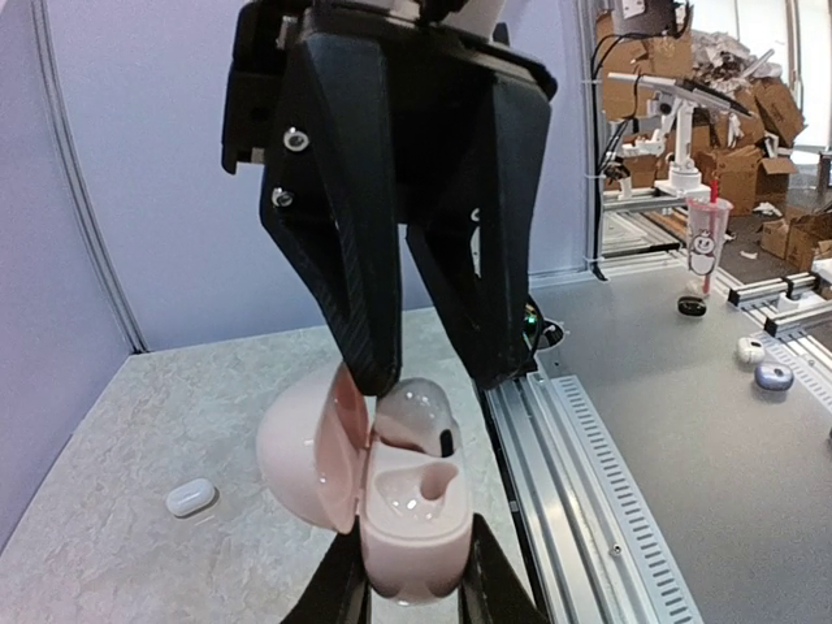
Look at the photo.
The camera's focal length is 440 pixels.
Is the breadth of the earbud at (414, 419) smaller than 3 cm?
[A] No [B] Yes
[B] Yes
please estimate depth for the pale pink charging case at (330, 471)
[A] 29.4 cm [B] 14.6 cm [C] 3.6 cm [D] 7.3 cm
[D] 7.3 cm
